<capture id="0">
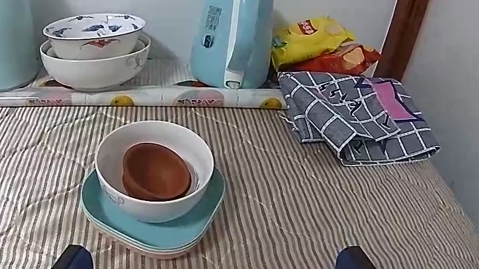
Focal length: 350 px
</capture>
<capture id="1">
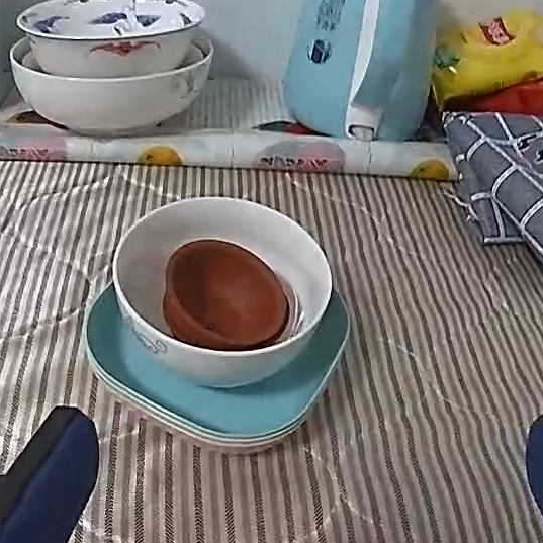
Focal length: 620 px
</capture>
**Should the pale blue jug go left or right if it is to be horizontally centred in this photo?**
left

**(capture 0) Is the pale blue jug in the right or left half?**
left

